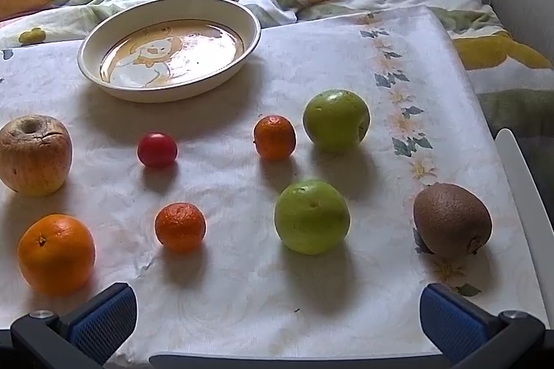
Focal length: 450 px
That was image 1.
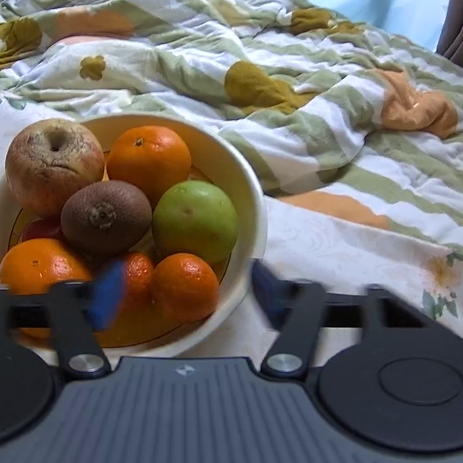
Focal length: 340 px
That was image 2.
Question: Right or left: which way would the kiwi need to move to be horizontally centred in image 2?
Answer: right

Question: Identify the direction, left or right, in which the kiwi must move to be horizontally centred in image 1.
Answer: left

